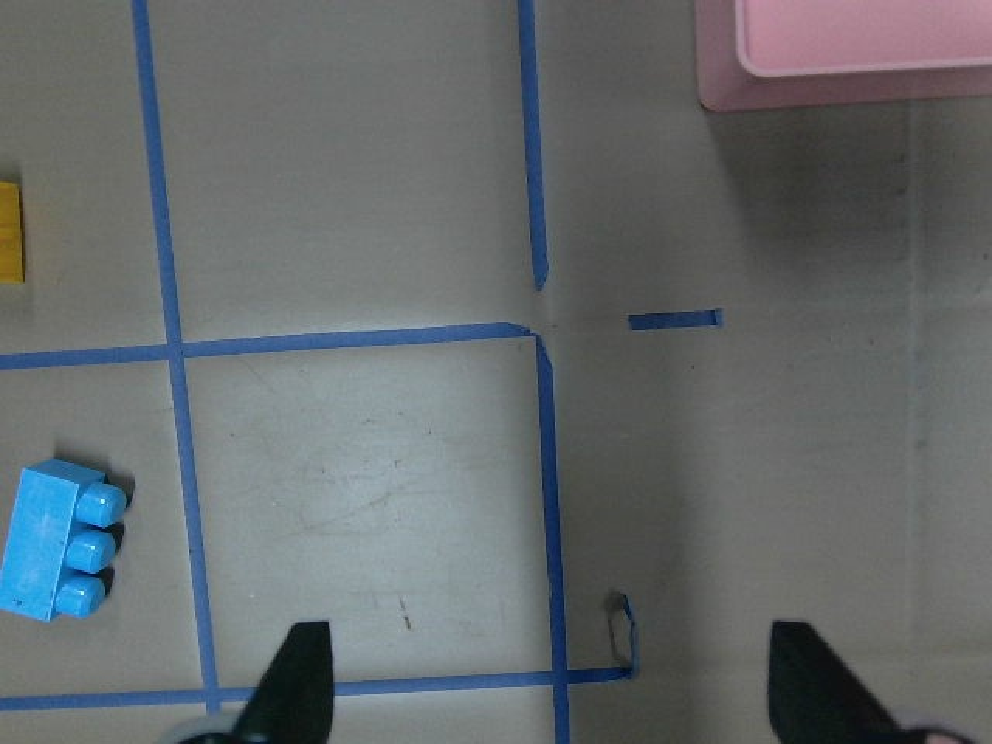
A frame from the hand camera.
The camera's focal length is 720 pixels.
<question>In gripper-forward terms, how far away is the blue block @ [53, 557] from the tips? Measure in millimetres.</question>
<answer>283 millimetres</answer>
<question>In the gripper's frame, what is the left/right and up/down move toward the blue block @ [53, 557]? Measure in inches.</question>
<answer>12 inches left, then 4 inches down</answer>
